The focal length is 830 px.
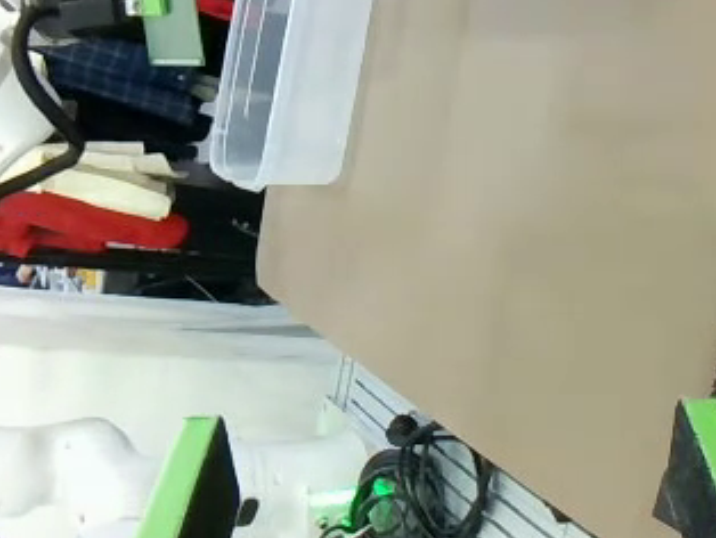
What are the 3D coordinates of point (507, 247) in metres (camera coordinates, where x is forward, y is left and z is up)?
(0.645, -0.118, 0.017)

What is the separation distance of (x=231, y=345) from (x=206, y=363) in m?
0.164

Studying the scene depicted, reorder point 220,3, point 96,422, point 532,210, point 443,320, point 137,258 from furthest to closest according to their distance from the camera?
point 137,258
point 220,3
point 96,422
point 443,320
point 532,210

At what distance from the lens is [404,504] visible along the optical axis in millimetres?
970

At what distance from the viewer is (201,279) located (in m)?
2.708

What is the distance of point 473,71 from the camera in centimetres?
70.5

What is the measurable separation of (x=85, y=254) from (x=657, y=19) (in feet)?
6.591

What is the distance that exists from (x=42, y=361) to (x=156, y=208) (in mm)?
506

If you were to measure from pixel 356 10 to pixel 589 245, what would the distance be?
0.446 metres

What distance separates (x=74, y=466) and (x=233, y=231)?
152.4 cm

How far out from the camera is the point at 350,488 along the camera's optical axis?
1.064 metres

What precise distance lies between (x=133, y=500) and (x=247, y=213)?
1565mm

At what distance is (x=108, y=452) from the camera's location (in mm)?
958

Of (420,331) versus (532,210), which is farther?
(420,331)

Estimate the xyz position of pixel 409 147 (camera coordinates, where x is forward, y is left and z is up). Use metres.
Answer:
(0.795, -0.049, 0.119)

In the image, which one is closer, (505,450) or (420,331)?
(505,450)

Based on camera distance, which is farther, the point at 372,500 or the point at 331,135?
the point at 372,500

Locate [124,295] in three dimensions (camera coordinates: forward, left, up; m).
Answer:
(2.693, 0.785, -0.096)

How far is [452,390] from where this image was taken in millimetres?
698

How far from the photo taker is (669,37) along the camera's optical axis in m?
0.497

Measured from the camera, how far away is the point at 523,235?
0.626 meters

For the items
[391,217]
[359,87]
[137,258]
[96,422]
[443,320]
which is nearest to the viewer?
[443,320]

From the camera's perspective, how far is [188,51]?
2.631ft
